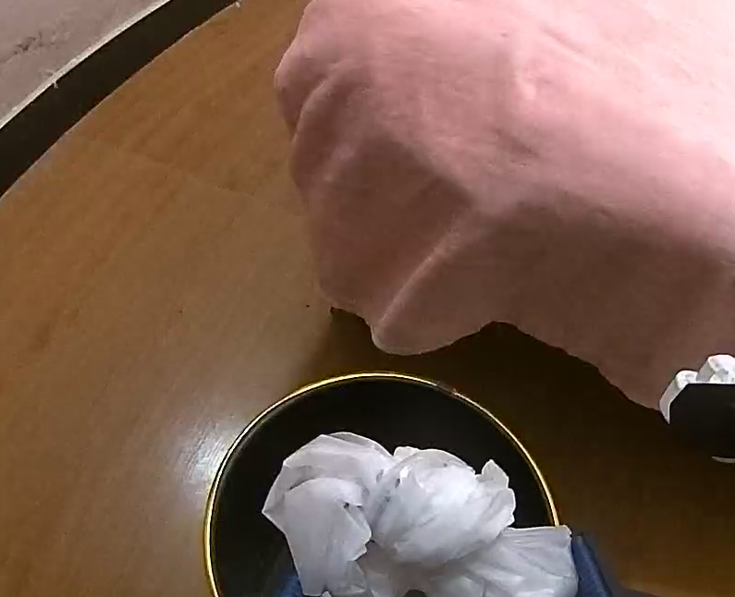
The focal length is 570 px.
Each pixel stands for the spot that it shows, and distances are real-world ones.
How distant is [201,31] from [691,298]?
110.9cm

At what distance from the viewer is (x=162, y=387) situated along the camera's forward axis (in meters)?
0.633

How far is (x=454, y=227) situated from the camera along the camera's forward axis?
38.9 cm

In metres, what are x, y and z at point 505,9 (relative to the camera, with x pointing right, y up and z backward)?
(0.102, 0.241, -0.414)

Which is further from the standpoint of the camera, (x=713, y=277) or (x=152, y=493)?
(x=152, y=493)

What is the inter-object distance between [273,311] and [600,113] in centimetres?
47.4

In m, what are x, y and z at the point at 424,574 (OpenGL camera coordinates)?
(0.011, -0.054, -0.103)

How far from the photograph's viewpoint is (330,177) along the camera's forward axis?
0.443m

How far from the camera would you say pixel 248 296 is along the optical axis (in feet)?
2.378

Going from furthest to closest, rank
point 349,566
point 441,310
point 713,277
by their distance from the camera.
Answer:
point 441,310, point 713,277, point 349,566

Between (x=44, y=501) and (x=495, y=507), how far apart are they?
603mm

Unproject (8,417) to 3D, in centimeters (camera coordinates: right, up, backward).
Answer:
(-43.8, -11.8, -57.9)

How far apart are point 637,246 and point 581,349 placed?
13.2 centimetres

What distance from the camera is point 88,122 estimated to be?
35.09 inches

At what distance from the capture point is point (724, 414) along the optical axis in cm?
11.8

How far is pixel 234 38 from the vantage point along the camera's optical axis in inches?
43.09

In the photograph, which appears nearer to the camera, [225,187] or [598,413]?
[598,413]

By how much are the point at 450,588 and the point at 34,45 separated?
94.3 cm

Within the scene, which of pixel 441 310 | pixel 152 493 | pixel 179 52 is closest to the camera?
pixel 441 310

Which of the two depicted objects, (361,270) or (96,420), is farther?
(96,420)

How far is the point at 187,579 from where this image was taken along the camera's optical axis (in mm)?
512

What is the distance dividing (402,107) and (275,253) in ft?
1.384

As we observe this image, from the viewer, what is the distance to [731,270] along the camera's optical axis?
1.108ft
